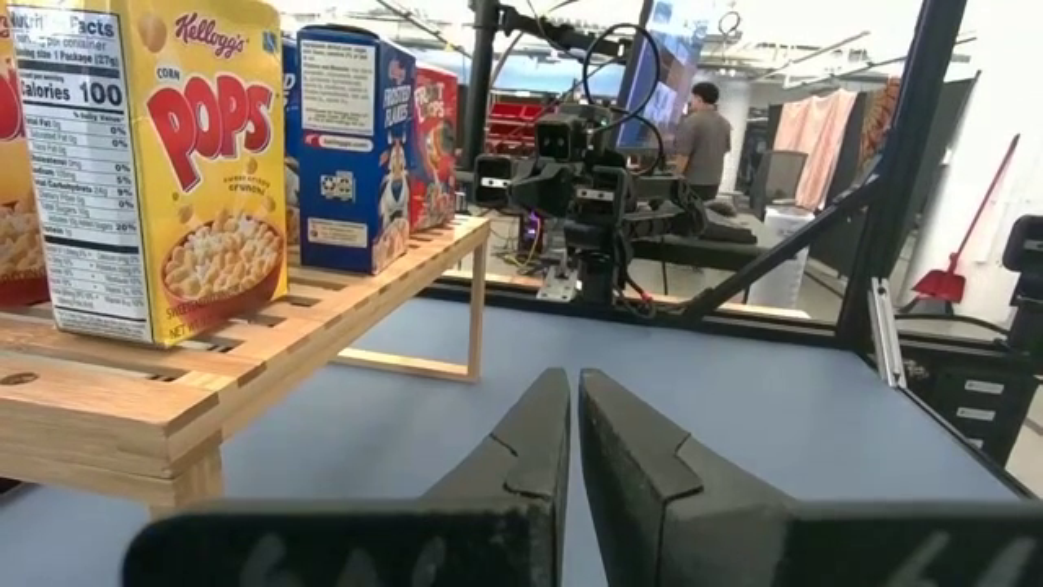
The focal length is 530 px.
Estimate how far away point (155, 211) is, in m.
0.161
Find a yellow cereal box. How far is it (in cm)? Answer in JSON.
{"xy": [150, 74], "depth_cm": 15.3}
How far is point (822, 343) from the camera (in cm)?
72.4
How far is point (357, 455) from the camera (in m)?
0.403
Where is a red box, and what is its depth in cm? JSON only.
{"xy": [432, 181], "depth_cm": 39.0}
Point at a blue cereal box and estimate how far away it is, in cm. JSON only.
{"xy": [356, 72], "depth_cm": 25.3}
